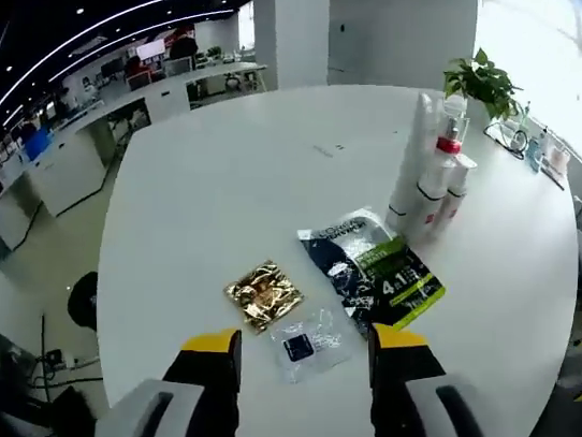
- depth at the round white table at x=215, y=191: 34.8 cm
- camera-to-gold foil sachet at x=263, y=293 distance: 22.2 cm
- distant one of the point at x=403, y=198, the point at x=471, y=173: The point at x=471, y=173
